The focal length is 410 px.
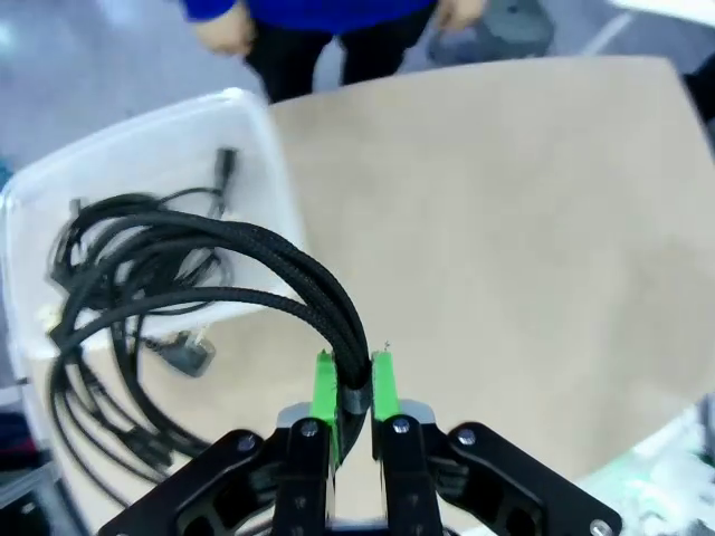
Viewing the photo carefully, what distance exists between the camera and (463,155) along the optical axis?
482mm

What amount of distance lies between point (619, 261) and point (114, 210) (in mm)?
640

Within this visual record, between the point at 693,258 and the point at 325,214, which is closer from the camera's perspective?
the point at 325,214

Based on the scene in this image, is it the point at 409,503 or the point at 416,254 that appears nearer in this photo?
the point at 409,503

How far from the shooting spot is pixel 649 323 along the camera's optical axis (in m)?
0.487

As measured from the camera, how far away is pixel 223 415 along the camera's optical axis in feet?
1.442

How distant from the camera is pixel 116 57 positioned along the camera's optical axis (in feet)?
4.420

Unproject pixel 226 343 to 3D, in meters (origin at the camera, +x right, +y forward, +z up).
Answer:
(-0.150, 0.446, -0.079)

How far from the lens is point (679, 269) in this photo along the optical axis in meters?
0.499

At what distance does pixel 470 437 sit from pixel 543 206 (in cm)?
45.6

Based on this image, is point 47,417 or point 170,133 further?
point 47,417

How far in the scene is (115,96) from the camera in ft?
4.383

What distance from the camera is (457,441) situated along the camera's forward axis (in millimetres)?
104

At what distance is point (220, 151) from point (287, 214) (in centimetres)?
15.2

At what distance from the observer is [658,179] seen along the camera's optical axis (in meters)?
0.507

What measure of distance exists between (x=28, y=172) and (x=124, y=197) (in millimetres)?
127

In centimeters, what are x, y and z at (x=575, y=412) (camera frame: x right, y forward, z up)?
(29.5, 46.8, -18.5)

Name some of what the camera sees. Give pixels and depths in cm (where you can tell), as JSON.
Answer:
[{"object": "clear plastic bin", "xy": [145, 132]}, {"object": "plug", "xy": [186, 353], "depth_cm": 32.5}]
